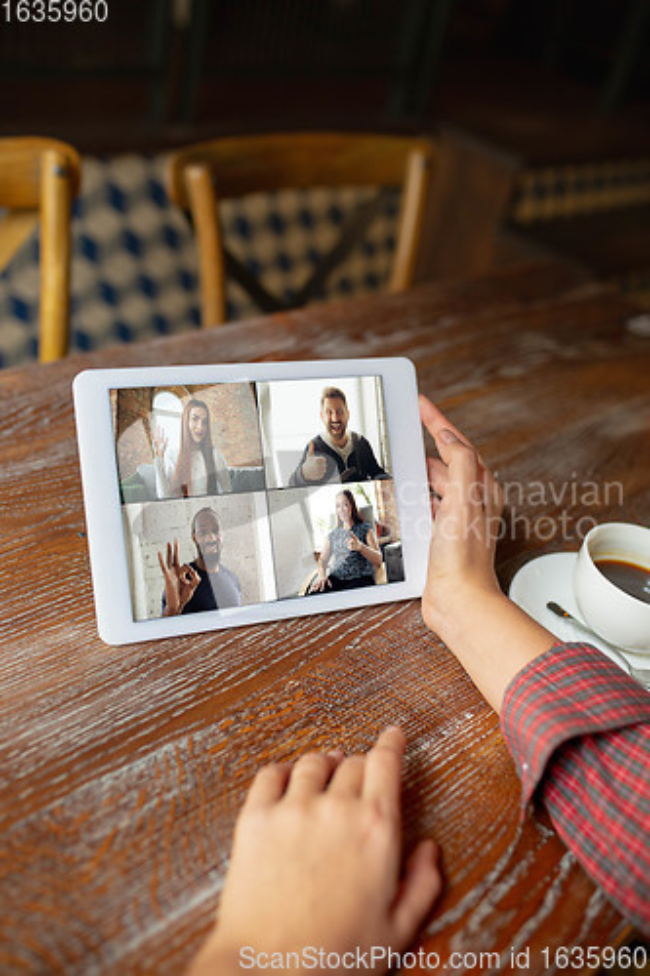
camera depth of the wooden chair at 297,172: 5.1 ft
